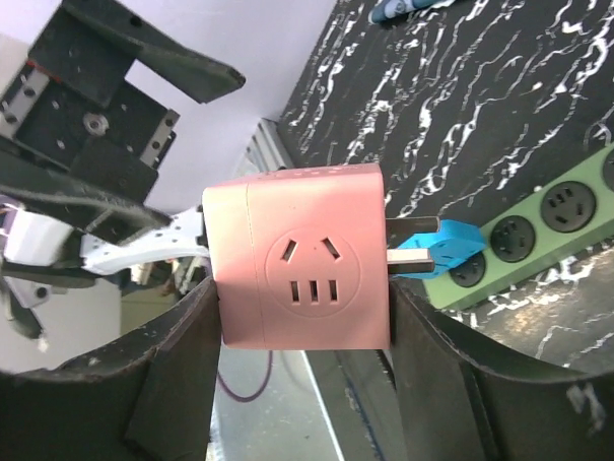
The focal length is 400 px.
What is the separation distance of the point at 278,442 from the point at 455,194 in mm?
442

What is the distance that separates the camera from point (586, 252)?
0.28 meters

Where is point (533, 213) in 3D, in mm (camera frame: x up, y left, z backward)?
(13, -169, -292)

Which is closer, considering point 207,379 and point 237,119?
point 207,379

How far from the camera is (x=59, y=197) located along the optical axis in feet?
0.73

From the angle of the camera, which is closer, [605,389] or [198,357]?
[605,389]

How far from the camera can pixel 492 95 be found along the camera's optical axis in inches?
14.52

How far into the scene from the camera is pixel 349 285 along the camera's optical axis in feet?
0.42

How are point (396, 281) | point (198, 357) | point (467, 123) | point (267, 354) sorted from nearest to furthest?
point (198, 357) → point (396, 281) → point (467, 123) → point (267, 354)

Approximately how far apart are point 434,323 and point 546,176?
11.13 inches

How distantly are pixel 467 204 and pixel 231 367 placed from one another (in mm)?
558

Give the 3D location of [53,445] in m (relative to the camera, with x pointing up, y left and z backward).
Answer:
(-0.026, 0.031, -0.049)

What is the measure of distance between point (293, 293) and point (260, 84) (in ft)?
2.27

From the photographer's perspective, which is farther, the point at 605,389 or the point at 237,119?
the point at 237,119

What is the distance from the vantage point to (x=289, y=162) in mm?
688

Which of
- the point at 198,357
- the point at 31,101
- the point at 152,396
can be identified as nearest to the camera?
the point at 152,396

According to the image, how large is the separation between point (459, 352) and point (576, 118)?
309mm

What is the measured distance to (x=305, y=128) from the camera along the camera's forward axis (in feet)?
2.15

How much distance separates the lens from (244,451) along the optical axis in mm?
673

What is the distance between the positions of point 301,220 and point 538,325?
0.880 feet

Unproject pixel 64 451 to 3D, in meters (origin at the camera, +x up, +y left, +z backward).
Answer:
(-0.028, 0.031, -0.051)

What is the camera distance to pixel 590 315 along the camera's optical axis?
0.28 meters

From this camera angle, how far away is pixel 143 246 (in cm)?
55.9
